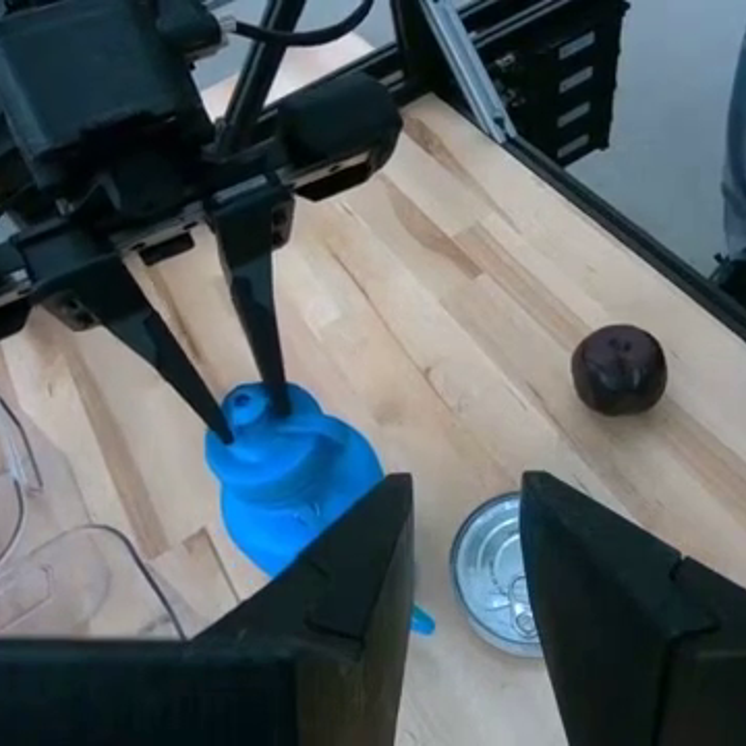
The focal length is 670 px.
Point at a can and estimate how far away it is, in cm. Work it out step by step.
Position in the image: (481, 560)
Endpoints: (481, 506), (501, 649)
Size in the image = sqrt((501 - 481)^2 + (649 - 506)^2) = 144 px
Real size: about 7.6 cm
Depth = focal length * real size / size in the image = 670 * 7.6 / 144 = 35.4 cm
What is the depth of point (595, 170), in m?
1.646
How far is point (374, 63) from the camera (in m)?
0.658
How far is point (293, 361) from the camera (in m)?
0.496
